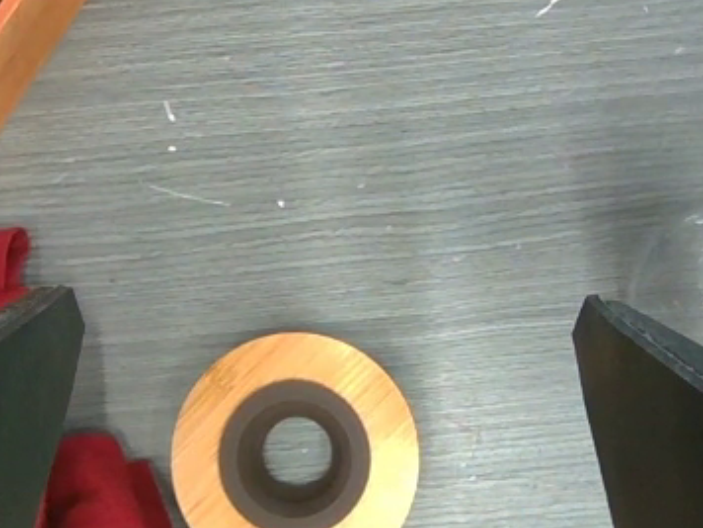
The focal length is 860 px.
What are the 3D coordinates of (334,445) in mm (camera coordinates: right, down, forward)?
(-7, 75, 362)

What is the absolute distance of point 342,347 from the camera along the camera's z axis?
351 millimetres

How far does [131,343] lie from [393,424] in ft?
0.395

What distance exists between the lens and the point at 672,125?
15.24 inches

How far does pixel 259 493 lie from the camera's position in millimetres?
351

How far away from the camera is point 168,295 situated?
1.238 ft

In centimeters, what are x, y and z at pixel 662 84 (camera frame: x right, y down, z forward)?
(14.3, -8.3, 38.9)

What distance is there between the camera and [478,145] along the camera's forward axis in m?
0.386

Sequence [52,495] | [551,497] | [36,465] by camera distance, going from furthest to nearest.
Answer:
[551,497], [52,495], [36,465]

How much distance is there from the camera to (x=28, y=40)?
36.5cm

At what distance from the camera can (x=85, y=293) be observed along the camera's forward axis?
1.238 ft

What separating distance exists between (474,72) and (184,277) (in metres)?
0.161

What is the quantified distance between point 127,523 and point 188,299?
0.315 feet

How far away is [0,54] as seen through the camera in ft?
1.156

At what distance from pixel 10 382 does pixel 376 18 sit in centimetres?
30.8

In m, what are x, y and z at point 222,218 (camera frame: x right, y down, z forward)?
(-0.058, -0.021, 0.381)

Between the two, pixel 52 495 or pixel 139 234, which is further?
pixel 139 234

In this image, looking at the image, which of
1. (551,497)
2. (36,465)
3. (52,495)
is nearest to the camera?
(36,465)

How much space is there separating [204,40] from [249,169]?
6.5cm

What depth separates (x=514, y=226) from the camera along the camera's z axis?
38.2cm

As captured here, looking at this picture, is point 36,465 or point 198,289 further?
point 198,289

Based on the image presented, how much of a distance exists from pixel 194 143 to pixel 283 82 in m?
0.049

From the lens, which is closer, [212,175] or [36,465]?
[36,465]
